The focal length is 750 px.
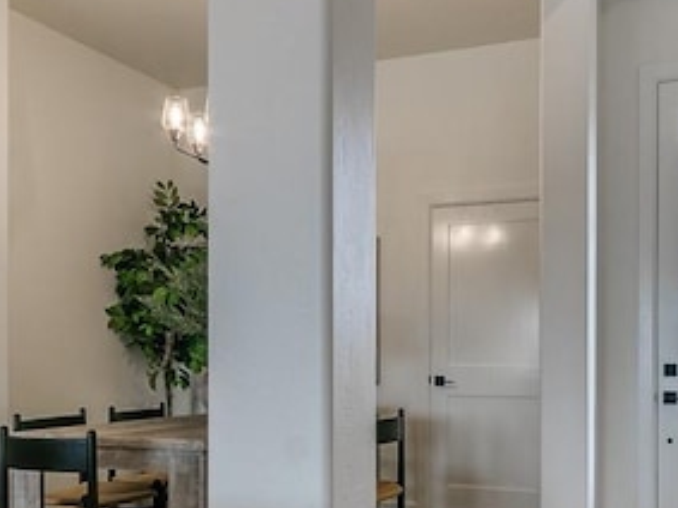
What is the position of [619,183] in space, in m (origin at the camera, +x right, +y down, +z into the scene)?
(1.43, -0.35, 3.73)

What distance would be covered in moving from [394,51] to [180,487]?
340 centimetres

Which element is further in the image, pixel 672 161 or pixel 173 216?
pixel 173 216

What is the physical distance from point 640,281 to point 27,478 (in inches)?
114

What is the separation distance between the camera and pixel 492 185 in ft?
16.1

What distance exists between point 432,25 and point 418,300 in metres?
1.73

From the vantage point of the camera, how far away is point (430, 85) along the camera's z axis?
5.22 meters

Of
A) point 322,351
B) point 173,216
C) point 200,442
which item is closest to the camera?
point 322,351

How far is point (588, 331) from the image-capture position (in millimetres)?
3161

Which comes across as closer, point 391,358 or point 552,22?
point 552,22

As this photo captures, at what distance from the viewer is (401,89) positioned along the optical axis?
5311mm

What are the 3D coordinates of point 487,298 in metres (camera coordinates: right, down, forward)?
(0.99, 0.30, 4.88)

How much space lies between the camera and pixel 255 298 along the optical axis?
48.7 inches

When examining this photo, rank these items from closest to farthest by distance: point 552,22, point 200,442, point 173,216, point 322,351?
1. point 322,351
2. point 200,442
3. point 552,22
4. point 173,216

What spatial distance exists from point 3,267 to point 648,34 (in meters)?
3.54

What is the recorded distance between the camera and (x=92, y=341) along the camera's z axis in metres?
5.26

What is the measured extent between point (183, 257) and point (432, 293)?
1.71 meters

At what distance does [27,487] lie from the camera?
3166mm

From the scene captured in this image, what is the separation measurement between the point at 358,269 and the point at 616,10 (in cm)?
319

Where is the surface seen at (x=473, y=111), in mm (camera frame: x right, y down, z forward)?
(912, -923, 5058)

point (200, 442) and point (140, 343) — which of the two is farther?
point (140, 343)

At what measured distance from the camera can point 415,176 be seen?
17.0 ft

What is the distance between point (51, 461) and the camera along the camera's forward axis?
276cm
